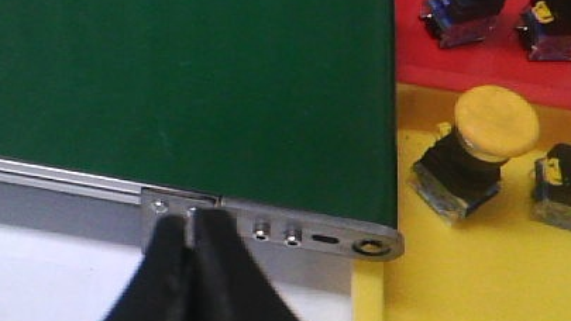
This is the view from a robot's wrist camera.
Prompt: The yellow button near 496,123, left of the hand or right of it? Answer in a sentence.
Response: Horizontally, the yellow button near 496,123 is offset from the gripper to the right.

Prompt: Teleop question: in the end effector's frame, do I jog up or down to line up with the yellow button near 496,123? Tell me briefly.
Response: It's down in the gripper's frame.

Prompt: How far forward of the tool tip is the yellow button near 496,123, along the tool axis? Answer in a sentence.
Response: Along the tool axis, the yellow button near 496,123 sits beyond the tool tip by 18.7 cm.

